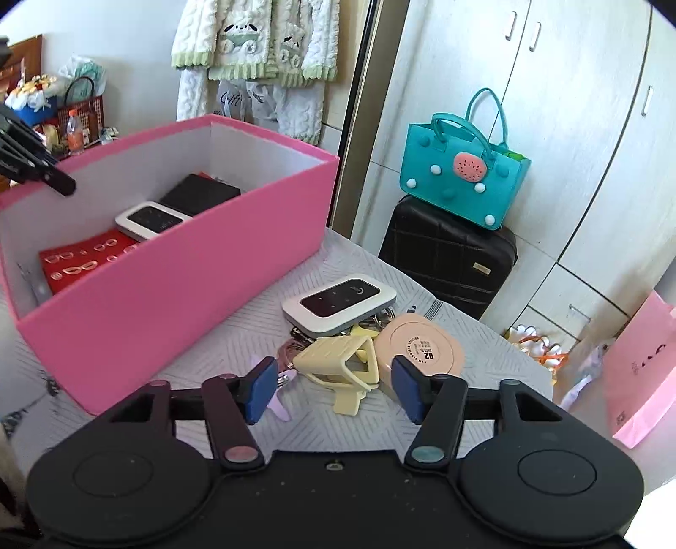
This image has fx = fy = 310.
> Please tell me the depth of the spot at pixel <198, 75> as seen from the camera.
74.1 centimetres
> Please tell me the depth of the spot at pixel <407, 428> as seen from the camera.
21.6 centimetres
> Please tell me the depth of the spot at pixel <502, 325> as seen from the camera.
102.1 centimetres
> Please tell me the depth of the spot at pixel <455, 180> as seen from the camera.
71.0 centimetres
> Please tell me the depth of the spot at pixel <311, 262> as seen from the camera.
33.0 centimetres
